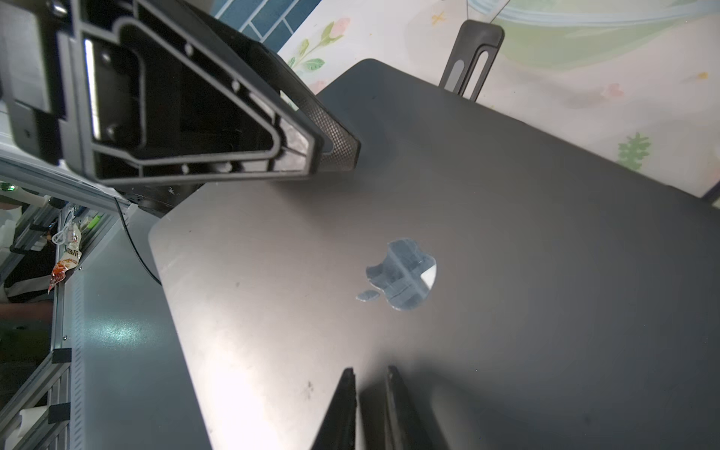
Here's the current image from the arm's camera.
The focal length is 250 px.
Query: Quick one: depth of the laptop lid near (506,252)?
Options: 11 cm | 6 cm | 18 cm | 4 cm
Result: 11 cm
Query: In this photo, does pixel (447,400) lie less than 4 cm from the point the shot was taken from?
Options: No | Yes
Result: No
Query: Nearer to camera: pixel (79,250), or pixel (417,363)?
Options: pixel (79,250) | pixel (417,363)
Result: pixel (417,363)
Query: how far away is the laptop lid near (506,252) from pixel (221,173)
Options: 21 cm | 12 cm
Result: 12 cm
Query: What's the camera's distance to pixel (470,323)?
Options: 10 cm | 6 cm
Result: 10 cm
